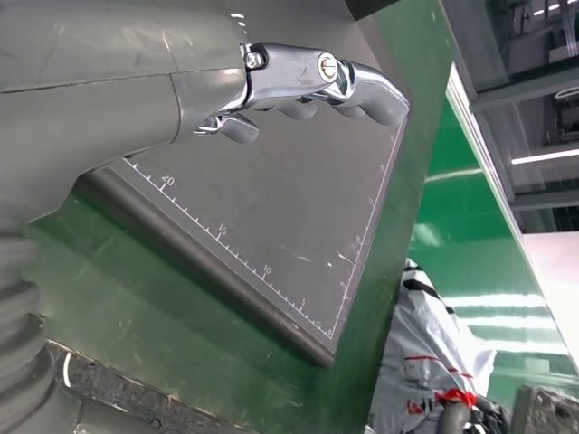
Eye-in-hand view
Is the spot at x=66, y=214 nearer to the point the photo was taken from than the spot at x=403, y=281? Yes
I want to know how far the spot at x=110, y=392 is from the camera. 218 millimetres
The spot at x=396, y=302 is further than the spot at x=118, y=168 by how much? 277 millimetres
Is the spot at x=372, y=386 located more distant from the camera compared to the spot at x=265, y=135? Yes
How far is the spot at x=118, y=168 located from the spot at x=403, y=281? 388 millimetres
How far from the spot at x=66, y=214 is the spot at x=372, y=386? 354 millimetres
